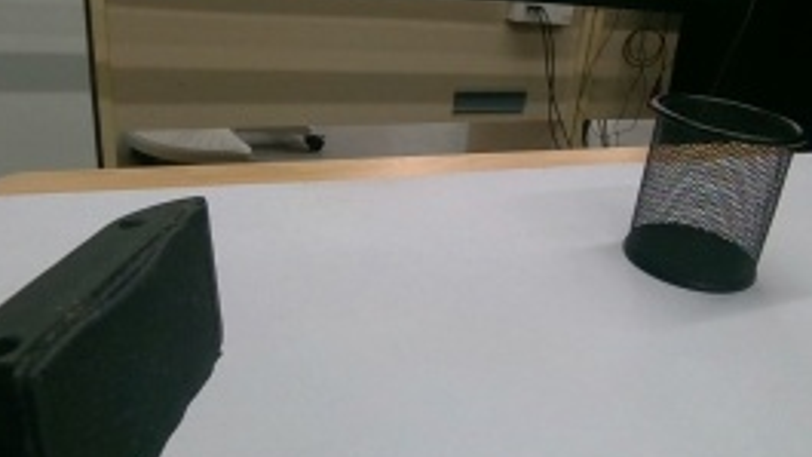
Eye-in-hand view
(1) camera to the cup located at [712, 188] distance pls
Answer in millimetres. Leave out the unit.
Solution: 372
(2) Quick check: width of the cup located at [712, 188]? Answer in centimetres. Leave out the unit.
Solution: 7.6
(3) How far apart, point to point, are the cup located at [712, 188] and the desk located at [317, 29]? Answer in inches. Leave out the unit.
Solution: 49.0
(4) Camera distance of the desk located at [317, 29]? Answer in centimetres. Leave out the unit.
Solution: 147.6
